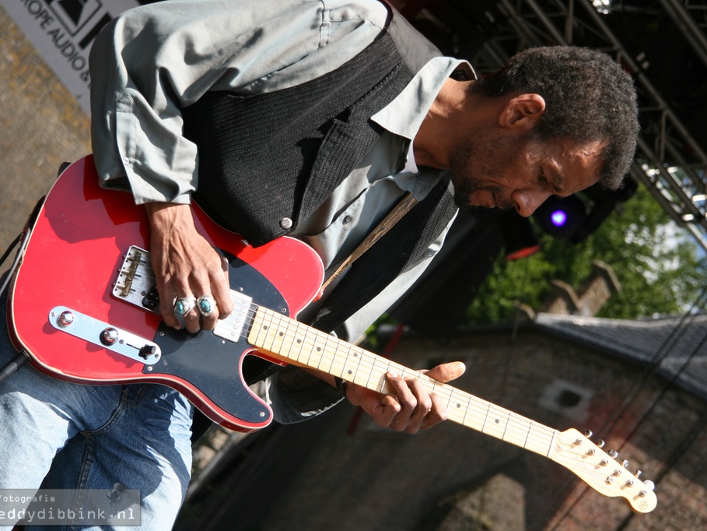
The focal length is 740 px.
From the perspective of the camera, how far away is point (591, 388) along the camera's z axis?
49.1ft

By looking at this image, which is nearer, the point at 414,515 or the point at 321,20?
the point at 321,20

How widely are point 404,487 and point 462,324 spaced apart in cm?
664

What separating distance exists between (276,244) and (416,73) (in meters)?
0.70

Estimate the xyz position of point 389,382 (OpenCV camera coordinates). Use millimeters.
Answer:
(123, 402, 2537)

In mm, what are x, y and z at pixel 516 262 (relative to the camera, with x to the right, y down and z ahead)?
(5189, -87, 23502)

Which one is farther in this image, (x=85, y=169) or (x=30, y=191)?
(x=30, y=191)

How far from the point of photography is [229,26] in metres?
2.03

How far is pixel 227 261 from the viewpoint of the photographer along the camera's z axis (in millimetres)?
2256

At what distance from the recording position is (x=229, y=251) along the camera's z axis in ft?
7.42

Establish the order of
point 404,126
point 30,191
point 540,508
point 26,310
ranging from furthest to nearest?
point 540,508
point 30,191
point 404,126
point 26,310

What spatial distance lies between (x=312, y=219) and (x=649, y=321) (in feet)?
56.2

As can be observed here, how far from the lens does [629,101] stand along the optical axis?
2.37m

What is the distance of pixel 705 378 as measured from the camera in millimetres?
13996

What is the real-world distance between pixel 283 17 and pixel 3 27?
323 centimetres

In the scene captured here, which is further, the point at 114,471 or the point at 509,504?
the point at 509,504

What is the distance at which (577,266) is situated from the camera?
24958mm

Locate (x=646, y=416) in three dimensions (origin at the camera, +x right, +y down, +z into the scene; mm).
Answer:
(5334, 2752, 13349)

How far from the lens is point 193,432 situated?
254 centimetres

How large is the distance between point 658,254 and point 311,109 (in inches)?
1052

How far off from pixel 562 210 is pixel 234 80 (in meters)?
5.71

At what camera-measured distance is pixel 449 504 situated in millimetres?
14132

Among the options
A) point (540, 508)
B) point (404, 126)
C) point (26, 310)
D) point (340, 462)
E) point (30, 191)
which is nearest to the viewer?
point (26, 310)
